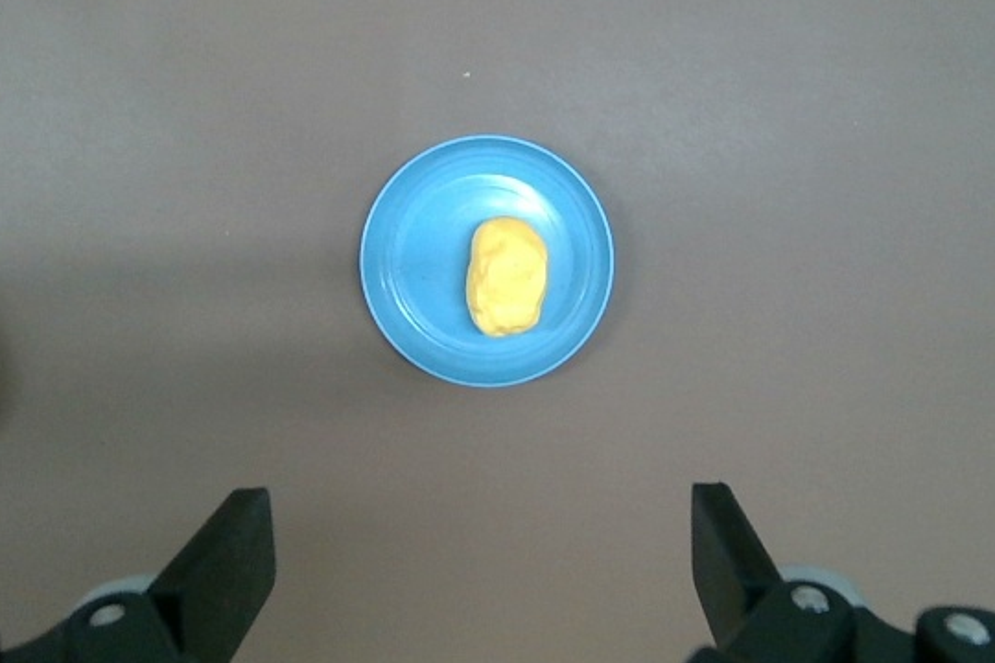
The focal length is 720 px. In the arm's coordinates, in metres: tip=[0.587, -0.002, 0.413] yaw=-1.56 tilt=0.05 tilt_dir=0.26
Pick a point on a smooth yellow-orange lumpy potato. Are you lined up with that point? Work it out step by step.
Smooth yellow-orange lumpy potato: pixel (507, 271)
Spot straight below the gripper: (516, 284)
Error right in the picture ~ -0.007 m
Error up in the picture ~ 0.009 m
Picture right, in the arm's axes = (cos(yaw), sin(yaw)) = (cos(-1.56), sin(-1.56)) = (0.011, -1.000)
Picture up, in the arm's axes = (-sin(yaw), cos(yaw)) = (1.000, 0.011)
Move = error right * picture right + error up * picture up = -0.007 * (0.011, -1.000) + 0.009 * (1.000, 0.011) = (0.009, 0.007) m
Target = tip + move = (0.587, -0.002) + (0.009, 0.007) = (0.596, 0.005) m
Distance to move = sqrt(0.009**2 + 0.007**2) = 0.011 m
Lined up (within 0.02 m)? 0.011 < 0.02, so yes
